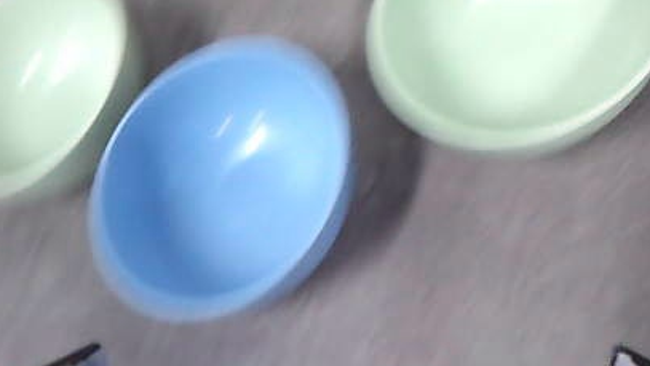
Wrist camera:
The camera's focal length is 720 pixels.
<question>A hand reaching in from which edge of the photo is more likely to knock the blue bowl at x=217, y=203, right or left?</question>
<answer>Left.</answer>
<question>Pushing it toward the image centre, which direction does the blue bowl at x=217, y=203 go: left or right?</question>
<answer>Right.</answer>
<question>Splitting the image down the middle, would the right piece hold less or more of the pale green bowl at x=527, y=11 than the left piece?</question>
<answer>More.</answer>
